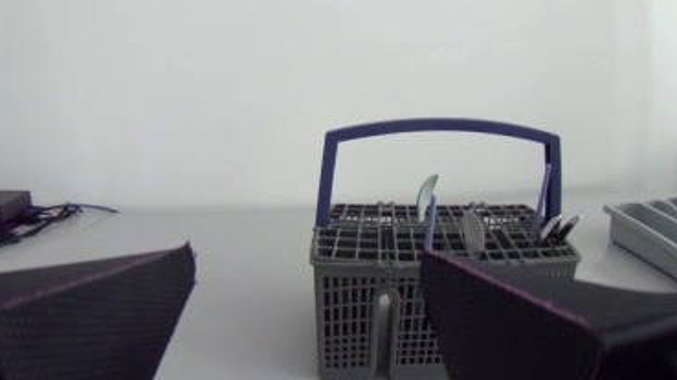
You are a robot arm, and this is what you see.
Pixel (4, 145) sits 70.5 cm from the camera.
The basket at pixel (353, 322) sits 32.0 cm from the camera.
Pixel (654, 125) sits 91.4 cm from the camera.
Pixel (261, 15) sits 72.0 cm from the camera.
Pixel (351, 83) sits 77.9 cm from the camera.
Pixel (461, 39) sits 78.4 cm from the camera.
